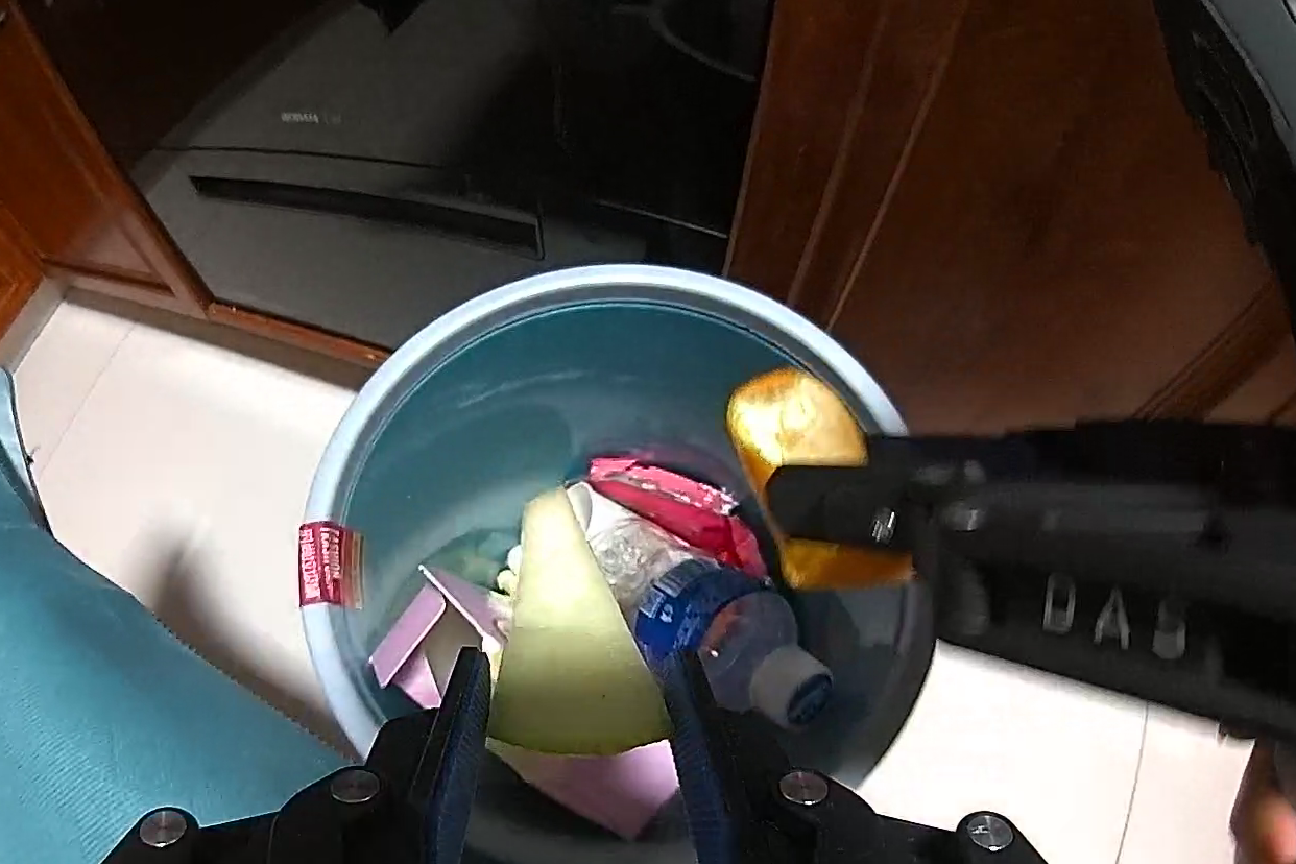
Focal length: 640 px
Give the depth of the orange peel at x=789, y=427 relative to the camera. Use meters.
About 0.148 meters from the camera.
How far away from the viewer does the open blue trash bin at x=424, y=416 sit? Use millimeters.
268 millimeters.
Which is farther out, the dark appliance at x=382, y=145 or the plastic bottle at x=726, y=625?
I think the dark appliance.
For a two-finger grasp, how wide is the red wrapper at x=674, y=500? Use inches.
That'd be about 1.5 inches.
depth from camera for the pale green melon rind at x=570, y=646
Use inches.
About 5.0 inches.
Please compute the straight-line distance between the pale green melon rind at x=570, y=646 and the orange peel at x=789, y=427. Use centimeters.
Around 7.4 centimeters.
